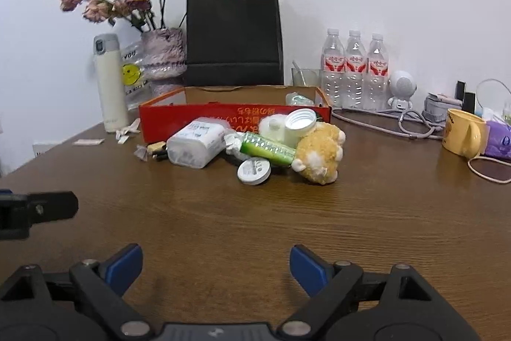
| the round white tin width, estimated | 4.2cm |
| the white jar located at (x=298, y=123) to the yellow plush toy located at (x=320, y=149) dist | 4.8cm |
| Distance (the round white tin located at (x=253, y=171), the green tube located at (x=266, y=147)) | 3.2cm |
